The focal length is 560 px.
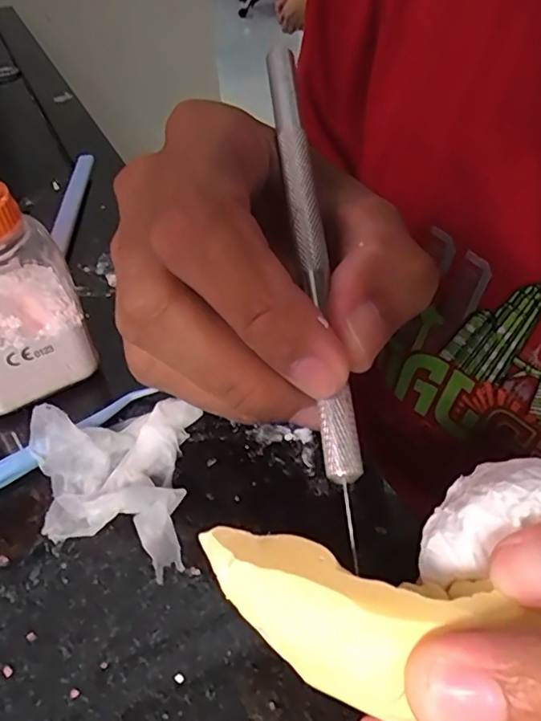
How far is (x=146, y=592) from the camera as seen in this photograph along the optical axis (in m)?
0.137

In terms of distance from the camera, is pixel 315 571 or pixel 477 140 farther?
pixel 477 140

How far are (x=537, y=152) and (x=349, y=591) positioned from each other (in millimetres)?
169

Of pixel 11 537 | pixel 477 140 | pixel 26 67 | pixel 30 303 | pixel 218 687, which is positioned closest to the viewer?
pixel 218 687

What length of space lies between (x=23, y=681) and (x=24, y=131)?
650 mm

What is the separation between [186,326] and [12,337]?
78mm

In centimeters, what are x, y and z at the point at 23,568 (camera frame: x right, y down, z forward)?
(-6.3, 5.3, 14.3)

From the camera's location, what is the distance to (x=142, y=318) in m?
0.119

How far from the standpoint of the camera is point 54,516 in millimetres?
149

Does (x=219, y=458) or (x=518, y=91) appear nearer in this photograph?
(x=219, y=458)

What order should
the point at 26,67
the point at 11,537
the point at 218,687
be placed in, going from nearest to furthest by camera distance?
1. the point at 218,687
2. the point at 11,537
3. the point at 26,67

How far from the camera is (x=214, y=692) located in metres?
0.121

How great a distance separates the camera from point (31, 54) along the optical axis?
0.589 m

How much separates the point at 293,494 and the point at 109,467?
5.4 centimetres

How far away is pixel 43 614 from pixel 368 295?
4.24 inches

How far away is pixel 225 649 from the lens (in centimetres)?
12.7

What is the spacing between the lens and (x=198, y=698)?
0.120m

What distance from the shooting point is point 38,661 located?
127 mm

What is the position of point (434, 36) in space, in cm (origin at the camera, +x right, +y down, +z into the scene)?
(6.3, -12.5, 21.5)

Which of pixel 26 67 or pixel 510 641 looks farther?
pixel 26 67

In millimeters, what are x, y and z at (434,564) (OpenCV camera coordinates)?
(33, 41, 114)

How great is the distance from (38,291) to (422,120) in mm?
163

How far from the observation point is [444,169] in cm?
22.7
